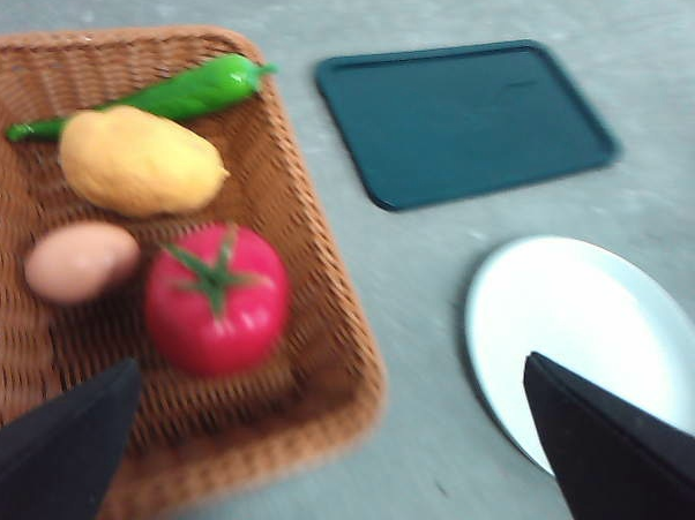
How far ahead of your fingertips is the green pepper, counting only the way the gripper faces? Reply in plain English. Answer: For the fingertips to be even with the green pepper, the arm must advance 25.8cm.
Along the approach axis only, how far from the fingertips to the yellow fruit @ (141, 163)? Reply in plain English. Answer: Ignoring sideways offset, the yellow fruit @ (141, 163) is ahead of the fingertips along the gripper's axis by 19.7cm.
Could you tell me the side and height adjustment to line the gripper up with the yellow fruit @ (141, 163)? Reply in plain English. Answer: To line the gripper up with the yellow fruit @ (141, 163), it should move 11.3cm left and 0.8cm up.
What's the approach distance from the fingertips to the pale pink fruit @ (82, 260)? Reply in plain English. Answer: Along where the gripper points, the separation between its tips and the pale pink fruit @ (82, 260) is 16.3cm.
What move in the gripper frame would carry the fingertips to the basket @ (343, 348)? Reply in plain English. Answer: The fingertips will meet the basket @ (343, 348) after a gripper-frame move of 0.4cm right, 8.5cm down and 14.7cm forward.
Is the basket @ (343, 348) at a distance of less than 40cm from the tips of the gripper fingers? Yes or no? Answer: Yes.
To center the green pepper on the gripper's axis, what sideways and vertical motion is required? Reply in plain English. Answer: To face the green pepper head-on, the hand should translate 9.9cm left and 4.3cm up.
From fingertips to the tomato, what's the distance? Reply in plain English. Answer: The gap between the jaw tips and the tomato is about 14.8cm.
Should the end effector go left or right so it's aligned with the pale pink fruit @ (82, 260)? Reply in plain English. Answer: The pale pink fruit @ (82, 260) is positioned to the gripper's left.
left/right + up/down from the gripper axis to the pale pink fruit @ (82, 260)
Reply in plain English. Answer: The sideways and vertical offset from the gripper's axis to the pale pink fruit @ (82, 260) is 13.9cm left and 3.9cm down.
